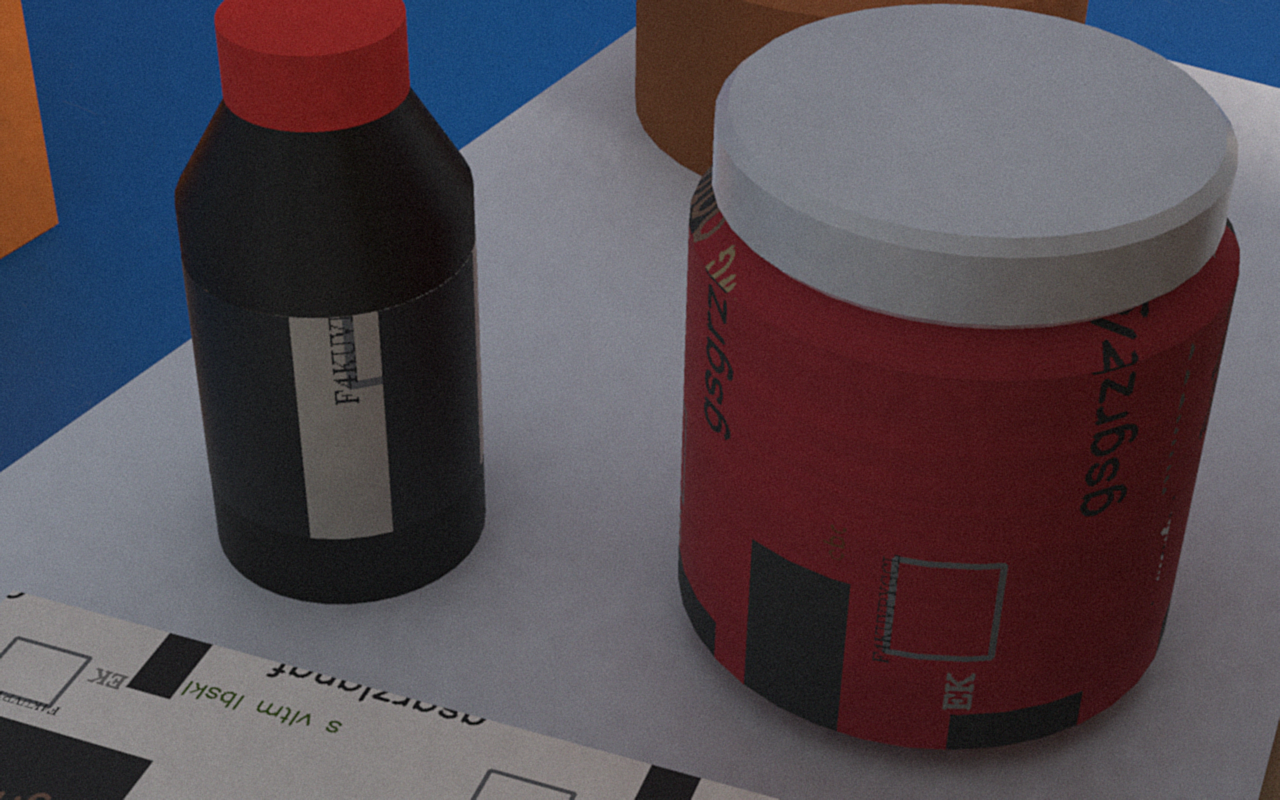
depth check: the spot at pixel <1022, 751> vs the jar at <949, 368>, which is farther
The spot at pixel <1022, 751> is further away.
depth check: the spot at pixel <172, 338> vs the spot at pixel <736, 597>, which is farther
The spot at pixel <172, 338> is further away.
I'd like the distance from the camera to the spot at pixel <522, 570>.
38.1 cm.
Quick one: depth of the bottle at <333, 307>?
Maybe 33.7 cm.
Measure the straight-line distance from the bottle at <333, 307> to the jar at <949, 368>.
I'd say 10.1 cm.
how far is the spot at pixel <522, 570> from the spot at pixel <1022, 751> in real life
They're about 9.5 cm apart.
